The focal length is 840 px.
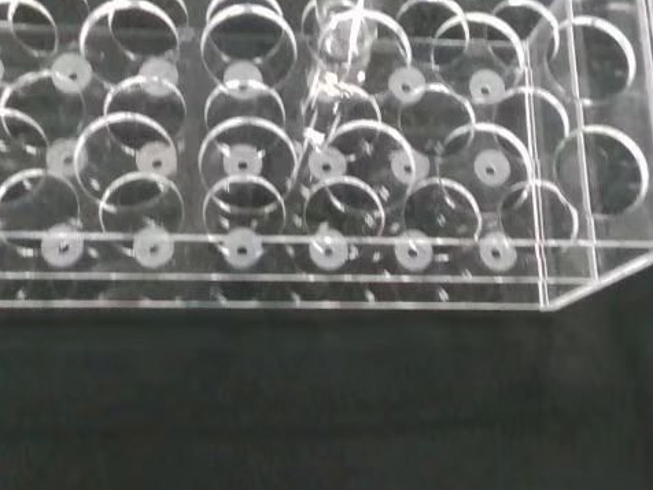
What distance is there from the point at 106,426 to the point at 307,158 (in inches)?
3.57

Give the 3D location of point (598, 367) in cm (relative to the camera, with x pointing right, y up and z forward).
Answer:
(7.5, -3.4, 23.5)

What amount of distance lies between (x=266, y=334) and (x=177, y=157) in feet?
0.182

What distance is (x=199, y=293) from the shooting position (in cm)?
22.8

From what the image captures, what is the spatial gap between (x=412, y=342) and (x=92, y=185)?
9.8 centimetres

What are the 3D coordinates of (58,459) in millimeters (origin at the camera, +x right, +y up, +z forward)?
(-66, -53, 206)

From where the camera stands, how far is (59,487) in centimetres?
20.3

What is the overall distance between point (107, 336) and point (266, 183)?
0.198ft

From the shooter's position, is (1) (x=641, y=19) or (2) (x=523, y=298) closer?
(1) (x=641, y=19)

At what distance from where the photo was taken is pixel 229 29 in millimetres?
245

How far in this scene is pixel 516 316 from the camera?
238mm

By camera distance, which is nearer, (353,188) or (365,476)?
(365,476)

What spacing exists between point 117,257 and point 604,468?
141 millimetres

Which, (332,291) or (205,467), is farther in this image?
(332,291)

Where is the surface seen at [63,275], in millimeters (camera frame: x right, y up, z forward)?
(-71, -8, 225)

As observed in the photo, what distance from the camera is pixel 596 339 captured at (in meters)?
0.238

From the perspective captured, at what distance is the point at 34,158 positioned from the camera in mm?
228

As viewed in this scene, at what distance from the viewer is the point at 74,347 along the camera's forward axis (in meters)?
0.219

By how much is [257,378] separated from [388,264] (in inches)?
1.95

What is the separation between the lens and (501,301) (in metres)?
0.239

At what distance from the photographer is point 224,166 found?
0.234 m
